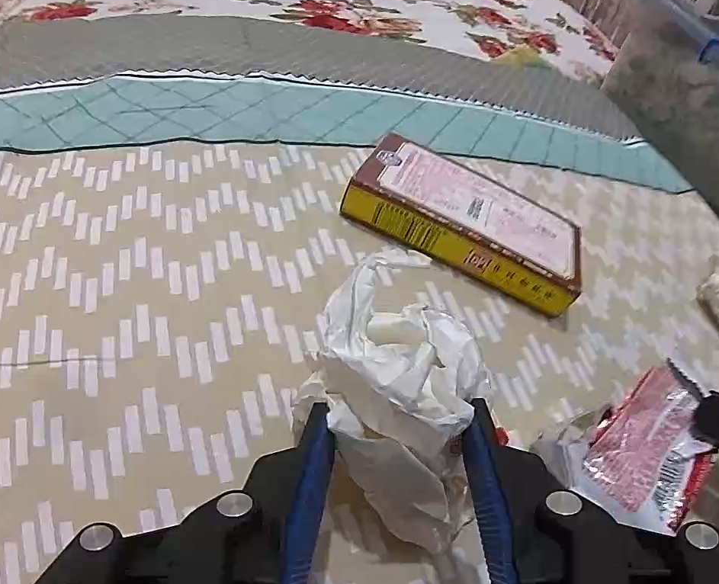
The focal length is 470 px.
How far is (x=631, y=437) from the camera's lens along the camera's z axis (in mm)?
165

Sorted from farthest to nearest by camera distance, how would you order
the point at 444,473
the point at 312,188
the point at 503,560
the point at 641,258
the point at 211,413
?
the point at 641,258 > the point at 312,188 > the point at 211,413 > the point at 444,473 > the point at 503,560

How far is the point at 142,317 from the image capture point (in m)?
0.16

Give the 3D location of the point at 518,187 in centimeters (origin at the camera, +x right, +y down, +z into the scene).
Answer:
(10.4, -7.0, 29.3)

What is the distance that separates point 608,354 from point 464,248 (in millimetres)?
95

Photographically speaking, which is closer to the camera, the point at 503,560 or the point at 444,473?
the point at 503,560

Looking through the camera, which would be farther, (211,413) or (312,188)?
(312,188)

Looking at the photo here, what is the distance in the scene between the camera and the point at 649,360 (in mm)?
223

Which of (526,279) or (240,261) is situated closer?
(240,261)

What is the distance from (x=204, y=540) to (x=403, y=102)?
32.4 cm

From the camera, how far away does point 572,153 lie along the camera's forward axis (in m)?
0.37

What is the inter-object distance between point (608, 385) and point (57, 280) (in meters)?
0.25

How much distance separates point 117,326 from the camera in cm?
15.3

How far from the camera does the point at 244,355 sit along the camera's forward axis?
0.16 metres

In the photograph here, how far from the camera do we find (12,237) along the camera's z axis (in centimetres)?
16.0

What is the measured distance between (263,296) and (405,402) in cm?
9.0

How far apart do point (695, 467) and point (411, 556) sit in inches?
5.03

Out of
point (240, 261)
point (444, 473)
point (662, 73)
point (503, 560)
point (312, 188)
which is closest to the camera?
point (503, 560)

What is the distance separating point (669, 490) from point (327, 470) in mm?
145

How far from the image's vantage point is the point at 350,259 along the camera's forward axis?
205mm

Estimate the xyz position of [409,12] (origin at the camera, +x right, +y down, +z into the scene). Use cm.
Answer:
(7.9, -49.5, 72.0)

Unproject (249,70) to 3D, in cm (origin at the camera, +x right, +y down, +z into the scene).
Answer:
(-8.1, -15.7, 30.2)

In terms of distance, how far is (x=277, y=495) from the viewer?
82 mm
